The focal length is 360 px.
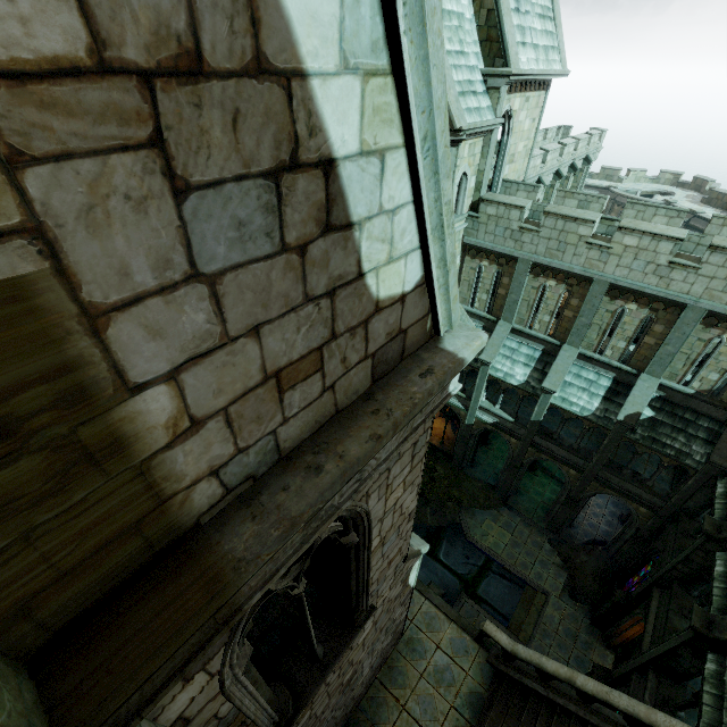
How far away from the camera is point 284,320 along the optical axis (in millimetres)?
1889

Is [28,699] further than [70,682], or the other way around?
[70,682]

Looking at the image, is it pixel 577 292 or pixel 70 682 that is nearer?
pixel 70 682

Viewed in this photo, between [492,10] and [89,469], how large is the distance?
1903 cm

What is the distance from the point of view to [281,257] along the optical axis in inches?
66.9

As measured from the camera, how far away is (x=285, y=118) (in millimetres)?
1424

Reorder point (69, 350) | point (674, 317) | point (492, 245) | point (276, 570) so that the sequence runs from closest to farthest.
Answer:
point (69, 350) < point (276, 570) < point (674, 317) < point (492, 245)

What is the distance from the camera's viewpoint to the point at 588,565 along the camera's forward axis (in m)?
19.8

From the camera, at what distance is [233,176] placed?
1365 mm

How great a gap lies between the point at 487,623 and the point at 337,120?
557 inches

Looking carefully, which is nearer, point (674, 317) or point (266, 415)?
point (266, 415)

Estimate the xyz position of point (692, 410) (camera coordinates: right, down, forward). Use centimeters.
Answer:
(1355, 194, 1498)

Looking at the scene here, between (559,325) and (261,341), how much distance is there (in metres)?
18.2

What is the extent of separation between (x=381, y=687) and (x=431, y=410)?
12.2 m

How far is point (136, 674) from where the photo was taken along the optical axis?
158 centimetres

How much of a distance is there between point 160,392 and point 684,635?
15.7 m

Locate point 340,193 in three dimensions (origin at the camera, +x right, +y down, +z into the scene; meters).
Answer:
(-0.12, -0.85, 1.81)

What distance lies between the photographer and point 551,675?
32.7 ft

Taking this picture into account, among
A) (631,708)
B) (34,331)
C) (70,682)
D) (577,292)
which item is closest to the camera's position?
(34,331)

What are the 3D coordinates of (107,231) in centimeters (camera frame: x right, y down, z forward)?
(-80, -41, 114)

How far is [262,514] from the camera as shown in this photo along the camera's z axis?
6.91 ft

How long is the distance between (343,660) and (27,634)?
22.7 feet

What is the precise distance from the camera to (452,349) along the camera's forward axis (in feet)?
11.0
